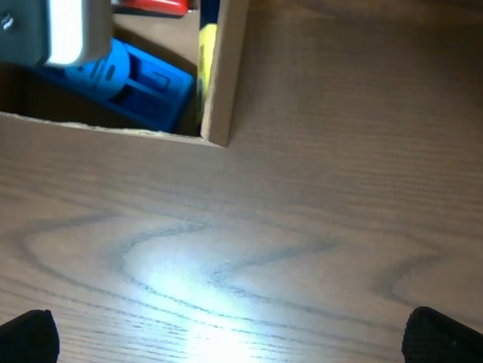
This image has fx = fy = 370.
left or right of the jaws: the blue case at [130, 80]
left
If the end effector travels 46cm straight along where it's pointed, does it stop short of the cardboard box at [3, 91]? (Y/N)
N
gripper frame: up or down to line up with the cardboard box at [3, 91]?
up
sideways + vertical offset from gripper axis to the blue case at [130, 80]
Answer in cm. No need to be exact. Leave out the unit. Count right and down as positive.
(-8, -4)
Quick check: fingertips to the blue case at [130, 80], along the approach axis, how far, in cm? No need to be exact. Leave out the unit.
23
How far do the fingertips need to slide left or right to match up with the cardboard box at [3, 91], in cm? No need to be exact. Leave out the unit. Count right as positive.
-19
